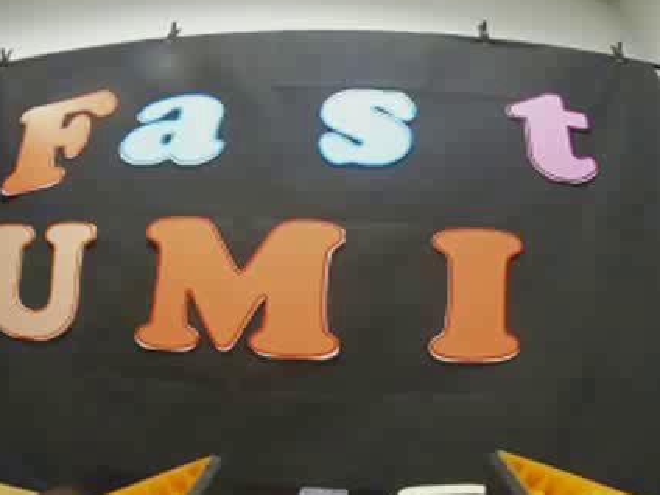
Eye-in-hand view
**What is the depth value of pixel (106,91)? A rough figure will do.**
96 centimetres

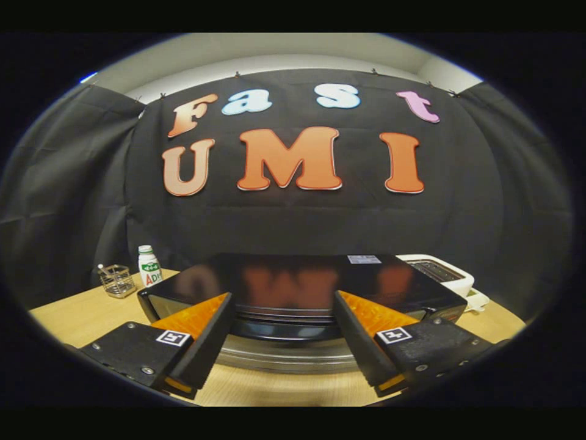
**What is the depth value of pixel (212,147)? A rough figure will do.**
68 centimetres

